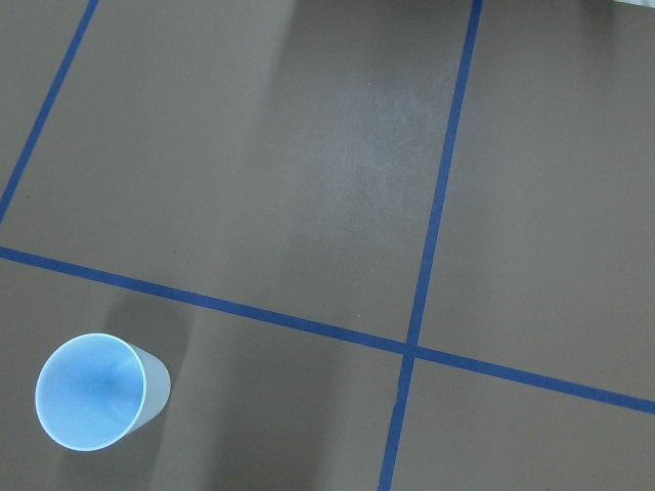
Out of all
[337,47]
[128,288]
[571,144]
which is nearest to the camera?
[128,288]

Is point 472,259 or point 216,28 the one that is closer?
point 472,259

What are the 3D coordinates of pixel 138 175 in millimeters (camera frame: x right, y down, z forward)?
(-182, -66, 453)

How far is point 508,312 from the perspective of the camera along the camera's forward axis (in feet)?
1.362

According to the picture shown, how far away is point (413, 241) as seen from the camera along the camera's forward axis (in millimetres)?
433

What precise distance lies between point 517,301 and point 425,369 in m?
0.103

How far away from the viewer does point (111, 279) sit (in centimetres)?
42.8

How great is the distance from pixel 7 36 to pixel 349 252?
42.9 centimetres

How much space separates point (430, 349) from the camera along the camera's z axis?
40.8 centimetres

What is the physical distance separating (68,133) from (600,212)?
1.693ft

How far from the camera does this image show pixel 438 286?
1.384 ft

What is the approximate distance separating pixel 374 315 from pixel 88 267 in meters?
0.263

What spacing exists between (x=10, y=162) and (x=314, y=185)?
298 millimetres

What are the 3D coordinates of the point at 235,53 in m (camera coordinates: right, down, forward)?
(-0.094, -0.196, 0.486)

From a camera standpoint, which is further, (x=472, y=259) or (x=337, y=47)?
(x=337, y=47)

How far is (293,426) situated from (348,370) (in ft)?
0.212

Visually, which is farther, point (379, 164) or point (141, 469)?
point (379, 164)

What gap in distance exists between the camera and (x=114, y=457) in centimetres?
39.0

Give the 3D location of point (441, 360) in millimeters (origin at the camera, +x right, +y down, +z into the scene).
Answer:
(98, 101, 406)

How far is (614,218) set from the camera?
435 mm

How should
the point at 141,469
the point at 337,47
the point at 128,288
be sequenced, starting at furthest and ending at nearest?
the point at 337,47, the point at 128,288, the point at 141,469

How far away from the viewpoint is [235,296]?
0.423 metres

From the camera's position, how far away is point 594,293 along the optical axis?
0.418m
